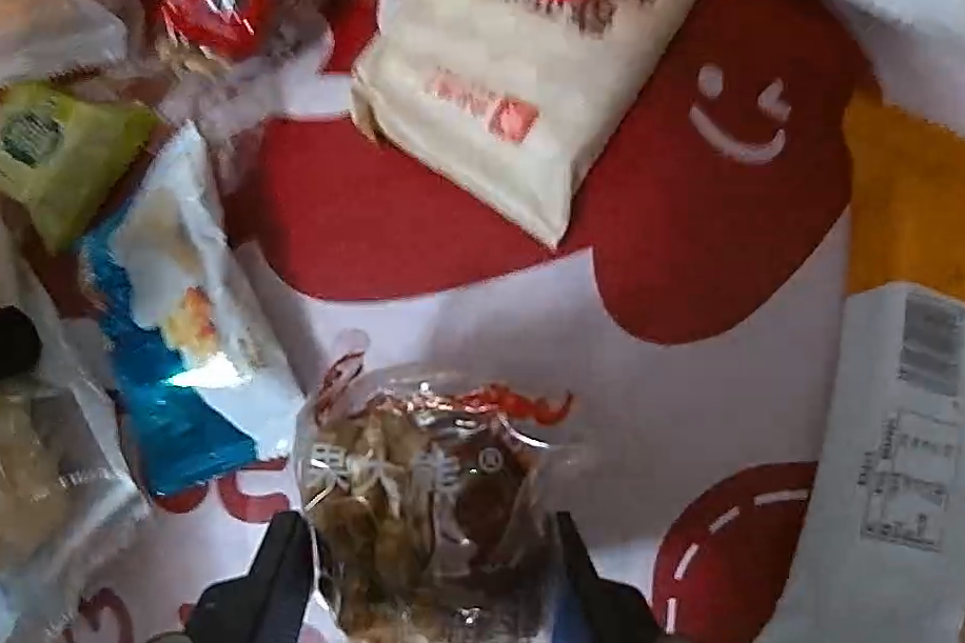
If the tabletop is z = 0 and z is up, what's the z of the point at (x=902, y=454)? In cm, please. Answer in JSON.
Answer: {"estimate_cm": 2.5}
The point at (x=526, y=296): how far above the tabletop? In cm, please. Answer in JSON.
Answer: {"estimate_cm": 0.0}
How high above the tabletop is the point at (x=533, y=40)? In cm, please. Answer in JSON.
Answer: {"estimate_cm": 1.5}
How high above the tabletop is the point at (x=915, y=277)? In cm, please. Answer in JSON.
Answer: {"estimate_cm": 2.1}
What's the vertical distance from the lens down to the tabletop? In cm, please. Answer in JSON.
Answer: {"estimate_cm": 14.0}
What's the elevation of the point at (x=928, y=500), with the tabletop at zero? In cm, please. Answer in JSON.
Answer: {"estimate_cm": 2.7}
